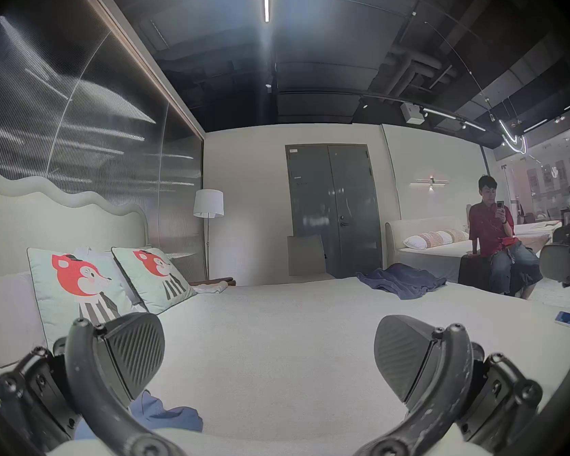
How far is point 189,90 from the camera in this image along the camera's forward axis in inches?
109.02

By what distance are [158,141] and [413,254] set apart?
11.233 feet

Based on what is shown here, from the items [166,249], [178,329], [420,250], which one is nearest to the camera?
[178,329]

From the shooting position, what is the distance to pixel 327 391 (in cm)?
28.7

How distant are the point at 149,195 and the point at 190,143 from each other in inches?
54.10

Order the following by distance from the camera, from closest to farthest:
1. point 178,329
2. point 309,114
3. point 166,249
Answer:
point 178,329 → point 166,249 → point 309,114

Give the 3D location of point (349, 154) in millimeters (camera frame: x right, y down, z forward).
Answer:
(1107, -1237, 3055)

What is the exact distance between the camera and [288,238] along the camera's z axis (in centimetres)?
203.3

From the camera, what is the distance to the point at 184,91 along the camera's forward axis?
2779mm

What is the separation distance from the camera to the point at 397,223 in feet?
9.245

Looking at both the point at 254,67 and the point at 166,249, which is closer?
the point at 166,249

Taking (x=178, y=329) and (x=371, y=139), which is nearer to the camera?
(x=178, y=329)

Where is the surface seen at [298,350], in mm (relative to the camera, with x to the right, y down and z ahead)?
(41, 334, 460)

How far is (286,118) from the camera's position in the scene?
115.48 inches

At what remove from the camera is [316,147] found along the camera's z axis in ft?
9.952

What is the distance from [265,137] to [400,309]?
310.7cm

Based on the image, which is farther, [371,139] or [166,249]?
[371,139]

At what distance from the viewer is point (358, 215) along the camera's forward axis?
299.3cm

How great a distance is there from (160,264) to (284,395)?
3.087 feet

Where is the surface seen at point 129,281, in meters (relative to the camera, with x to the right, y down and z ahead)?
(-0.728, 0.259, 0.699)

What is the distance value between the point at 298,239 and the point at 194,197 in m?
1.655

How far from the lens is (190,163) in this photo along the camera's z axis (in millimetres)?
2497

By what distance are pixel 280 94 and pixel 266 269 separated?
2565 millimetres
